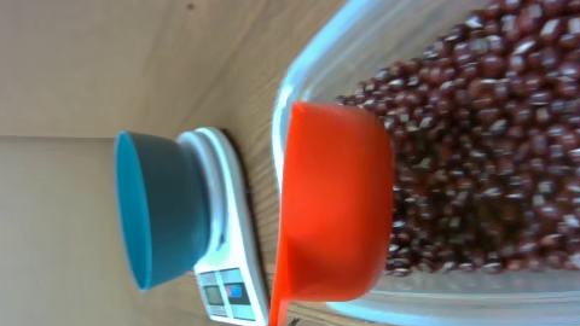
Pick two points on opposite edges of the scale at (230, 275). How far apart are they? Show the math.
True span ≈ 21.2 cm
Edges: (200, 129), (238, 324)
Span in pixels = √((238 − 200)² + (324 − 129)²) = 199 px
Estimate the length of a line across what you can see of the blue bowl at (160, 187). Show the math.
True span ≈ 13.5 cm
Edges: (152, 137), (173, 276)
Span in pixels = √((173 − 152)² + (276 − 137)²) = 141 px
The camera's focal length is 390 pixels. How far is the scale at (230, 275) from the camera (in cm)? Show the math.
Distance = focal length × true span / span in pixels = 390 × 21.2 / 199 = 41.5 cm
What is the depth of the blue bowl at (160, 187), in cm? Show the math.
Distance = focal length × true span / span in pixels = 390 × 13.5 / 141 = 37.3 cm
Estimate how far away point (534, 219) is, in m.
0.13
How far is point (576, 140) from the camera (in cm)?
11.7
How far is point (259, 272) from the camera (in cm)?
38.3
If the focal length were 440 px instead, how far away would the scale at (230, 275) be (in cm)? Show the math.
Distance = focal length × true span / span in pixels = 440 × 21.2 / 199 = 46.9 cm
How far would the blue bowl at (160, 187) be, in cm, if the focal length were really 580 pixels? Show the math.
Distance = focal length × true span / span in pixels = 580 × 13.5 / 141 = 55.5 cm
